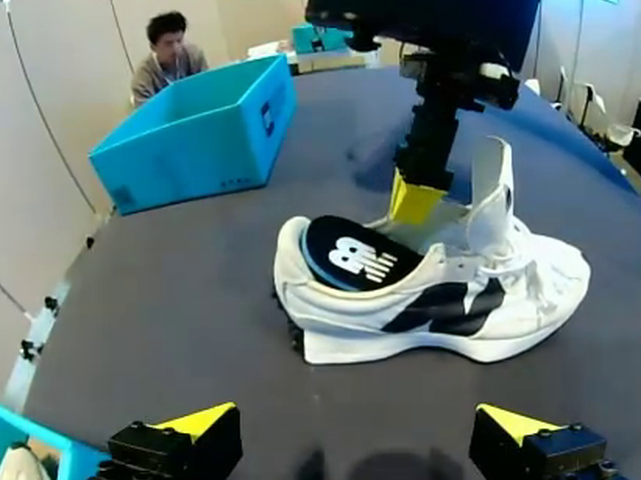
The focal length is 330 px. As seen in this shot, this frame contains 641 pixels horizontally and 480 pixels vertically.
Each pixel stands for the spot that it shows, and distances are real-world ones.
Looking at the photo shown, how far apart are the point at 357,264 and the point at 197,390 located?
0.635ft

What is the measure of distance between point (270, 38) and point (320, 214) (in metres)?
2.386

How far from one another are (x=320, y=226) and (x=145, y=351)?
24.7 cm

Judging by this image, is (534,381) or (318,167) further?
(318,167)

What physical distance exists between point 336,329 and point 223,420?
163mm

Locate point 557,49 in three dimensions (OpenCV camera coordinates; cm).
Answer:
(147.7, -135.3, 148.9)

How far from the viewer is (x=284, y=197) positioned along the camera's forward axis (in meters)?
0.471

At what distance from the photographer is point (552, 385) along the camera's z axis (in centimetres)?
21.2

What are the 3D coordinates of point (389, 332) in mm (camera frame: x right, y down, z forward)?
(52, 71, 242)

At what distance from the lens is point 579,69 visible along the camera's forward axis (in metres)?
1.470

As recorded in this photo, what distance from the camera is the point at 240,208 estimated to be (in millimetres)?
472

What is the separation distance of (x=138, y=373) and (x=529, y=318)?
383mm

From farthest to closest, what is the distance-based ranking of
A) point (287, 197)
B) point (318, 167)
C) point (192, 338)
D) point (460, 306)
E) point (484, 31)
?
point (318, 167) > point (287, 197) > point (192, 338) > point (460, 306) > point (484, 31)

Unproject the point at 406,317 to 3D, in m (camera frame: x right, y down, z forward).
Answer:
(0.061, 0.054, 0.224)

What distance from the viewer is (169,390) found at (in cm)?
27.8

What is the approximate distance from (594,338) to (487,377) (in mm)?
130

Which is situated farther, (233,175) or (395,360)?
(233,175)

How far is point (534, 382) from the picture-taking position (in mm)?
219

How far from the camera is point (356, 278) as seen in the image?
0.229m

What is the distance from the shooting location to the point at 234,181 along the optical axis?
495 mm

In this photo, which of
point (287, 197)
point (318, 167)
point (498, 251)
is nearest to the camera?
point (498, 251)

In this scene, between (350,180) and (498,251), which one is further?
(350,180)

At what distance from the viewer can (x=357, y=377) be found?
26.0cm
